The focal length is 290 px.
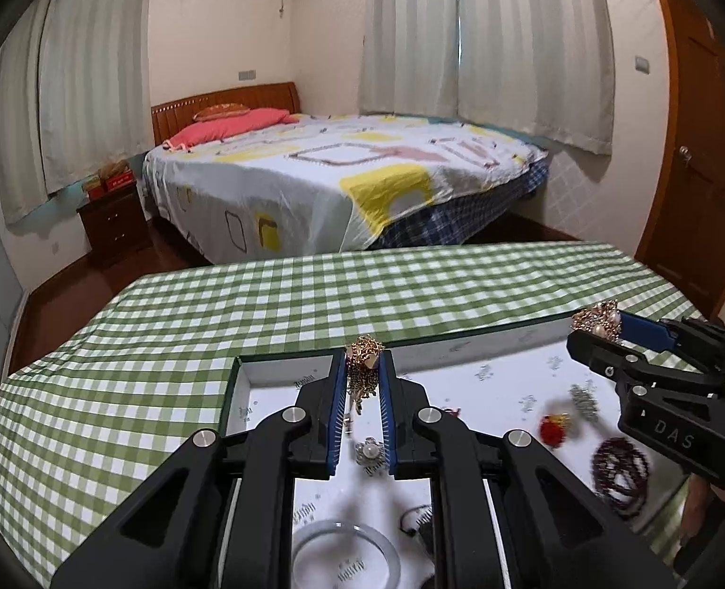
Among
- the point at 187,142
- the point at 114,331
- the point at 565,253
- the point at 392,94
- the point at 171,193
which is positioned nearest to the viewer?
the point at 114,331

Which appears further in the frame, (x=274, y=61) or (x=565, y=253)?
(x=274, y=61)

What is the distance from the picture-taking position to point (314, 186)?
1.453ft

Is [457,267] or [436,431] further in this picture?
[457,267]

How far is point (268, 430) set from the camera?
0.07 metres

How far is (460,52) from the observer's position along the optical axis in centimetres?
118.9

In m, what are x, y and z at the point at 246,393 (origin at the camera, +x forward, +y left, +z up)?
(0.210, 0.092, -0.079)

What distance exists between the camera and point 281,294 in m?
0.35

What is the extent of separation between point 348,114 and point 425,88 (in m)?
0.83

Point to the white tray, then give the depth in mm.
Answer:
(278, 366), 214 mm

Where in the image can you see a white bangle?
(347, 557)

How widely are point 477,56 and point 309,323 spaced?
1721 mm

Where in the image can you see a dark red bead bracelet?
(621,470)

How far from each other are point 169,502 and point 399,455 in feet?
0.19

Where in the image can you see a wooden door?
(699, 148)

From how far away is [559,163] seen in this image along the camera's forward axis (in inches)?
47.60

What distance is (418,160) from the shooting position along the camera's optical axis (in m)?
0.56

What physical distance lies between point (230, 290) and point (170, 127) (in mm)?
2118

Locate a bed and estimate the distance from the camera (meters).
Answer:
[340, 172], 0.479 meters

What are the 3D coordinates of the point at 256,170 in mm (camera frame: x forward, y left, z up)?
(543, 221, 258)

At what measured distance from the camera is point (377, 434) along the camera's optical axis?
0.19m

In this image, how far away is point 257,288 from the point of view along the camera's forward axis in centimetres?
36.3
